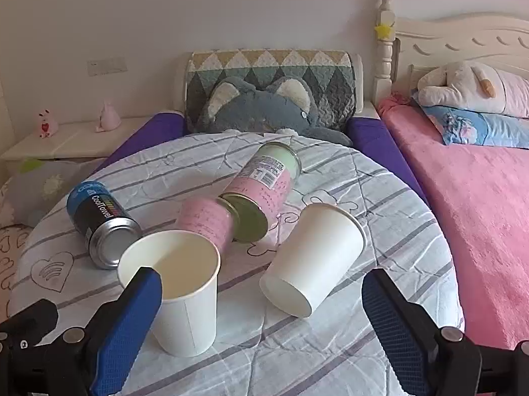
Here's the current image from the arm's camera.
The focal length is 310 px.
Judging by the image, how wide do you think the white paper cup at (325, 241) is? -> 5.9 centimeters
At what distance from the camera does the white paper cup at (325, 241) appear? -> 25.8 centimeters
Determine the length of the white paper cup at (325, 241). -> 10.4 centimeters
